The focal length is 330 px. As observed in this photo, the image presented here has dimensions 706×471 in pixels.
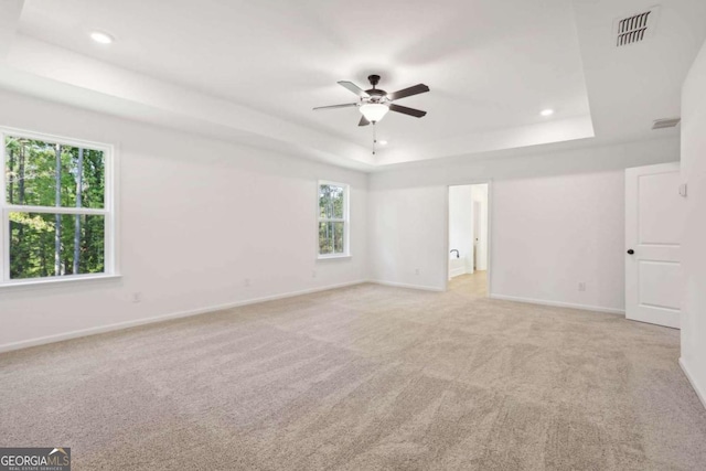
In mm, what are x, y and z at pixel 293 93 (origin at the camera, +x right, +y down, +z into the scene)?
(-687, -1656, 3787)

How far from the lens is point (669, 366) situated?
2818 mm

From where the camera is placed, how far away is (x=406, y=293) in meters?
6.09

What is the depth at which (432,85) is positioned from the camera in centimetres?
354

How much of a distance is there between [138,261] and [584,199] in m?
6.27

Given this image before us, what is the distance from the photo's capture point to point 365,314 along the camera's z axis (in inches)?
179

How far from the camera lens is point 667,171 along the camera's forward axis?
4.01 m

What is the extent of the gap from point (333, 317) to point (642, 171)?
4.46 meters

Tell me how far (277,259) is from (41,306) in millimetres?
2938

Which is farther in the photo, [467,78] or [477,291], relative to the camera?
[477,291]

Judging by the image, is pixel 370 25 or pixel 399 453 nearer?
pixel 399 453

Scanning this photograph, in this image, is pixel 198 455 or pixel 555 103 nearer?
pixel 198 455

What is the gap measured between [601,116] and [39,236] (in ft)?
20.4

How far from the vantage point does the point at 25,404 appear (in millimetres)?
2195

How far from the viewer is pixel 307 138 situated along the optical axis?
510 cm

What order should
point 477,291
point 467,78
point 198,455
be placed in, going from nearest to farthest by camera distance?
point 198,455
point 467,78
point 477,291

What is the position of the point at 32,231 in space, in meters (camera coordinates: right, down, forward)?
(-3.31, -0.05, 3.36)

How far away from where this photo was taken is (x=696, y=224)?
237cm

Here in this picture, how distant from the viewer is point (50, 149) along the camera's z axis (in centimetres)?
347

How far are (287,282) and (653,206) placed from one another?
5337 mm

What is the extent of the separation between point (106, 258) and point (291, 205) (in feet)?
9.14

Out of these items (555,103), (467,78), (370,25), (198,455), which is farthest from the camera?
(555,103)

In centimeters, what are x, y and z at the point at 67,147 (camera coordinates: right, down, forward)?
(-315, -97, 359)
